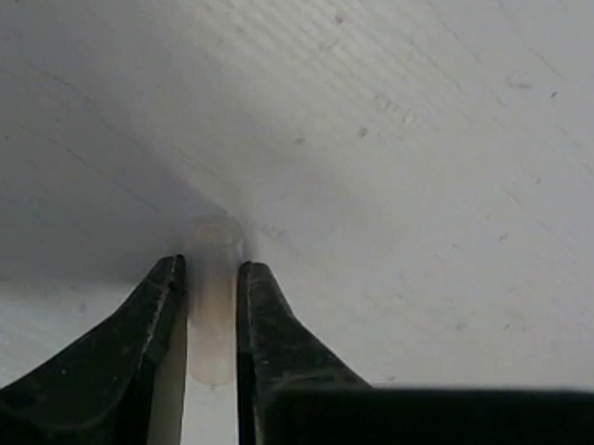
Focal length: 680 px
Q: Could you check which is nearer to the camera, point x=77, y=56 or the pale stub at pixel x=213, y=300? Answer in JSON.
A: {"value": "point x=77, y=56"}
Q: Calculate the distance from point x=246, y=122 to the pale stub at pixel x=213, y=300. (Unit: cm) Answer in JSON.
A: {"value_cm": 4.1}
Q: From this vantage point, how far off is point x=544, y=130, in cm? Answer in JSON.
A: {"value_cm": 16.0}
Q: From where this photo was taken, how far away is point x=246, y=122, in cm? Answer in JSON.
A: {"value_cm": 13.7}
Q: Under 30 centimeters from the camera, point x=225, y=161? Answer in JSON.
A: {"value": true}
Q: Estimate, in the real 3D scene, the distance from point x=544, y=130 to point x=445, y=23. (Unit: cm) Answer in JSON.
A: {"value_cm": 3.9}
